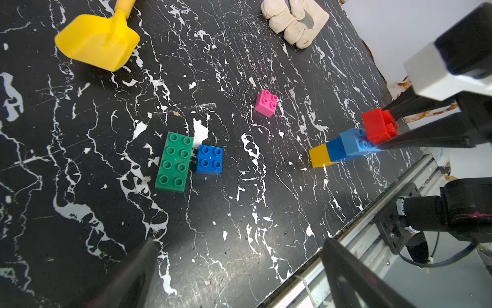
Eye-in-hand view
(1) Teleop check: in the wrist view, should I jog up or down to line up with the pink brick at [266, 103], and how far? Use mm.
Solution: up by 26
(2) How far left or right of the fingertips is the pink brick at [266, 103]? Use mm.
Solution: right by 43
(3) How far ahead along the tool axis is the pink brick at [266, 103] from the TCP? Use mm. Just the number.
Solution: 222
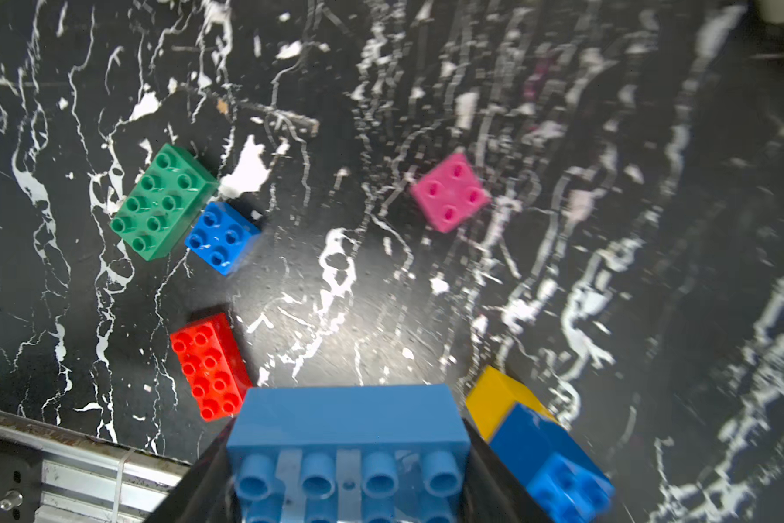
(4) Teleop check: in the wrist view, should I jog up or down to line up with the light blue brick at [347, 414], and how far? Use mm.
Solution: up by 21
(5) How far left or right of the fingertips is the light blue brick at [347, 414]? Use mm.
Solution: left by 2
